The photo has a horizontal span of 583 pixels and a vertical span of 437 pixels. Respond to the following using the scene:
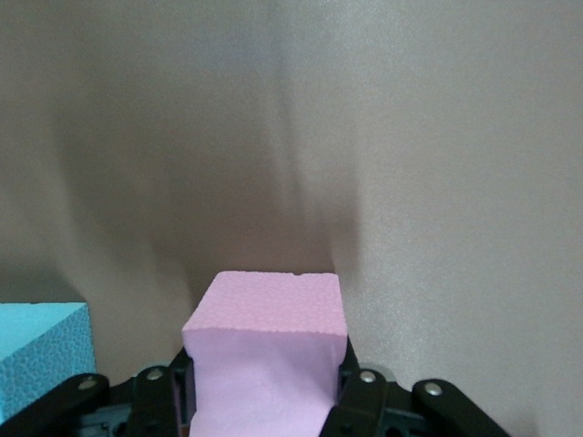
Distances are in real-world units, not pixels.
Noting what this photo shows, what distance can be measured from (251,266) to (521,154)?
141 mm

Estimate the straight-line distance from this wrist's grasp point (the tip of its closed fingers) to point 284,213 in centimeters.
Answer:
6.8

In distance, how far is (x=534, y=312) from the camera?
179 millimetres

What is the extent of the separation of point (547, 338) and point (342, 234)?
120mm

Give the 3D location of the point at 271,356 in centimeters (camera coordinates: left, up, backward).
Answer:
(0.8, -4.6, -12.1)

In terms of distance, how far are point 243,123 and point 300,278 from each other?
7.9 centimetres

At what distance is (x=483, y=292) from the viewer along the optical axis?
178mm

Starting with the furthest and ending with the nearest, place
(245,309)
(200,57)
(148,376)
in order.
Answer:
(200,57) → (245,309) → (148,376)

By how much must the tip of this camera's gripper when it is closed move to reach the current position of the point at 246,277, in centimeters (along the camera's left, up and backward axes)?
(1.3, 3.6, -0.7)

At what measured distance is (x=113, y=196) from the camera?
0.580 ft

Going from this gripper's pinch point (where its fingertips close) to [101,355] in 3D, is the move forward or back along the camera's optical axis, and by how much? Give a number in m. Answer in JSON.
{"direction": "forward", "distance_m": 0.028}

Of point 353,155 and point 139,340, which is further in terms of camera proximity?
point 139,340

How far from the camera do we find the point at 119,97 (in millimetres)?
168

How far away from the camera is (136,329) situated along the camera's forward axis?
0.619 ft

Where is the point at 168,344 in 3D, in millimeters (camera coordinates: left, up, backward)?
(68, -66, -190)

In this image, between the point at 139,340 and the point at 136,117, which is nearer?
the point at 136,117

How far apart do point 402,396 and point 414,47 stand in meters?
0.145

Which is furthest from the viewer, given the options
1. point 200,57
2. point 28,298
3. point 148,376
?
point 28,298

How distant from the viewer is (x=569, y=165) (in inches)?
6.56

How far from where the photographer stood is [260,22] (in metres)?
0.160

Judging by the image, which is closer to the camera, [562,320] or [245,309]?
[245,309]

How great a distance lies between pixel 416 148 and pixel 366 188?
3.0cm

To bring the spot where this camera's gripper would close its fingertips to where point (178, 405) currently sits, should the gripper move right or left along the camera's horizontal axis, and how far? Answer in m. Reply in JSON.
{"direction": "left", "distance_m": 0.029}

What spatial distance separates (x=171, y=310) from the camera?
0.611ft

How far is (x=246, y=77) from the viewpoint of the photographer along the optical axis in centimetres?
16.5

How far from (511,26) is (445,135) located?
54mm

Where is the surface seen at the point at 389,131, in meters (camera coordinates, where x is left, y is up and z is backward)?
(-0.045, 0.043, -0.167)
